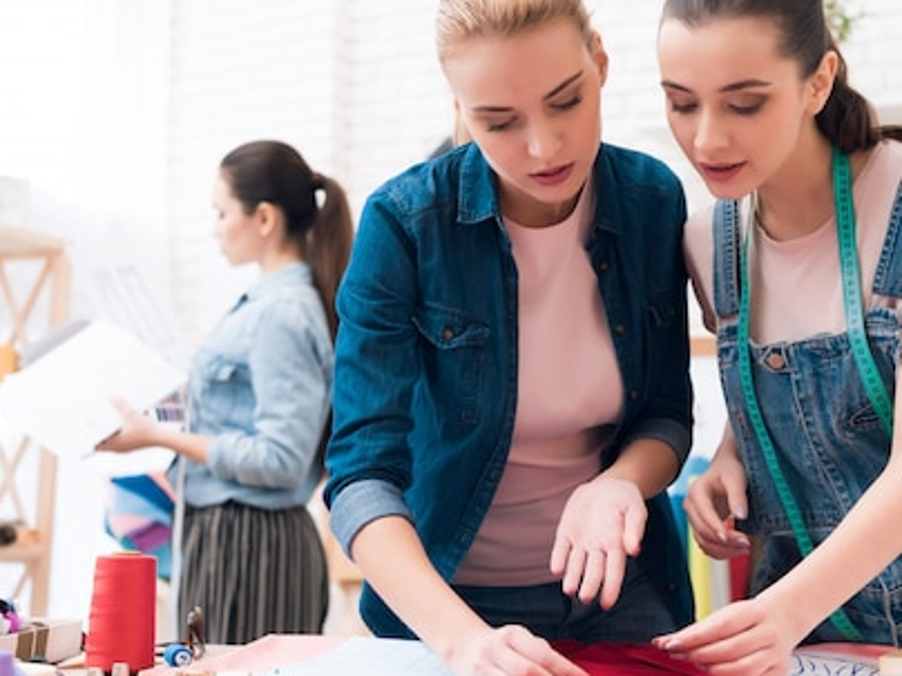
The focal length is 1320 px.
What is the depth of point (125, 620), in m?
1.301
